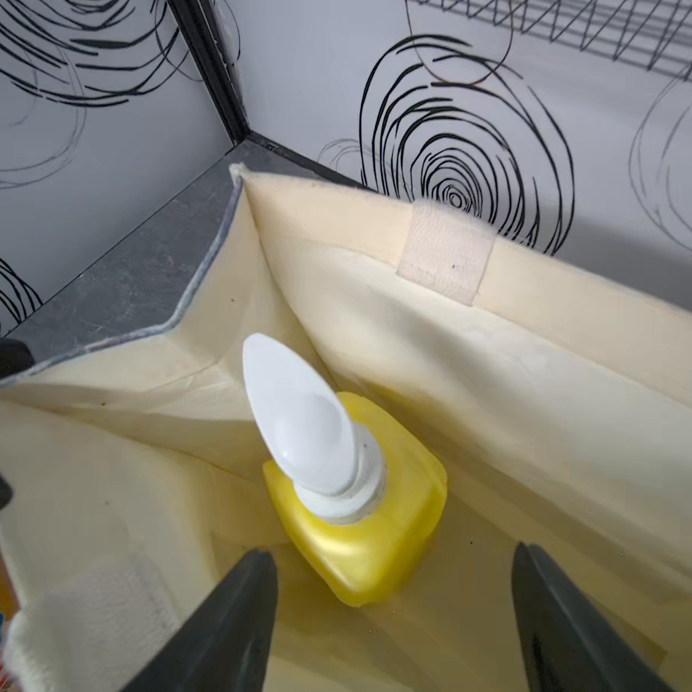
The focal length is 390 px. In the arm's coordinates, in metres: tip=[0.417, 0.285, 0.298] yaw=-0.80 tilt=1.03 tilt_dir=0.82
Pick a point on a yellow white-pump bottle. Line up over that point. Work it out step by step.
Yellow white-pump bottle: pixel (355, 479)
Spot straight below the gripper: (417, 594)
Gap right in the picture ≈ -0.015 m
Gap up in the picture ≈ 0.025 m
Picture right, in the arm's axes = (cos(yaw), sin(yaw)) = (cos(-0.80), sin(-0.80)) = (0.697, -0.717)
Picture up, in the arm's axes = (-sin(yaw), cos(yaw)) = (0.717, 0.697)
Move = gap right × picture right + gap up × picture up = -0.015 × (0.697, -0.717) + 0.025 × (0.717, 0.697) = (0.007, 0.028) m
Goal = tip + move = (0.417, 0.285) + (0.007, 0.028) = (0.424, 0.313) m
Distance to move = √(0.007² + 0.028²) = 0.029 m
Already lined up (within 0.02 m)? 0.029 ≥ 0.02, so no
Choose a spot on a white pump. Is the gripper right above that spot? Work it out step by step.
White pump: pixel (324, 450)
Spot straight below the gripper: (417, 594)
Gap right in the picture ≈ -0.020 m
Gap up in the picture ≈ 0.028 m
Picture right, in the arm's axes = (cos(yaw), sin(yaw)) = (cos(-0.80), sin(-0.80)) = (0.697, -0.717)
Picture up, in the arm's axes = (-sin(yaw), cos(yaw)) = (0.717, 0.697)
Move = gap right × picture right + gap up × picture up = -0.020 × (0.697, -0.717) + 0.028 × (0.717, 0.697) = (0.006, 0.034) m
Goal = tip + move = (0.417, 0.285) + (0.006, 0.034) = (0.423, 0.319) m
Distance to move = √(0.006² + 0.034²) = 0.035 m
Lined up (within 0.02 m)? 0.035 ≥ 0.02, so no
